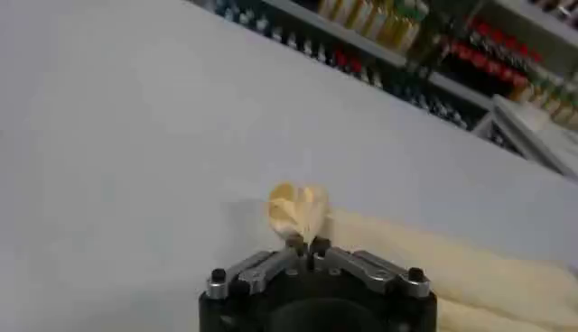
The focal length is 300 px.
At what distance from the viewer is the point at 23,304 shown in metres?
0.14

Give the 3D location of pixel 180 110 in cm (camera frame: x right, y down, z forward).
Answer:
(-11.0, -6.0, 29.9)

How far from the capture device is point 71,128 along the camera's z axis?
22.9 cm

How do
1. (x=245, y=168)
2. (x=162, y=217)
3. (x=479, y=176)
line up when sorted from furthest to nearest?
(x=479, y=176) → (x=245, y=168) → (x=162, y=217)

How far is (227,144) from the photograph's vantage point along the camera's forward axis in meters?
0.29

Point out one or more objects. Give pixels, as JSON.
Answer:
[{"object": "pinched cream-yellow fabric", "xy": [296, 210]}]

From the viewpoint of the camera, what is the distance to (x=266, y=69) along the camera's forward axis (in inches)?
17.86

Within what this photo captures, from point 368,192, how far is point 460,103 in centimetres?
148.3

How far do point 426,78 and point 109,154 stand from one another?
1276mm

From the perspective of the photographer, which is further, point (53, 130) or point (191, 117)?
point (191, 117)

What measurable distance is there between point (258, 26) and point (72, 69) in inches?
43.46

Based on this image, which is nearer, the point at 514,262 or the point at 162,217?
the point at 162,217

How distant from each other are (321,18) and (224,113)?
104.7 centimetres

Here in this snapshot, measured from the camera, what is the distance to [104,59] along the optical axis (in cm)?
30.8

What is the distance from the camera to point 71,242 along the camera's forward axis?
0.17m

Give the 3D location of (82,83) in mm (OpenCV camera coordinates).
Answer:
(-189, -79, 269)

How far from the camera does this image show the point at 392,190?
354mm

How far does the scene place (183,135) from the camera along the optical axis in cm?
27.5
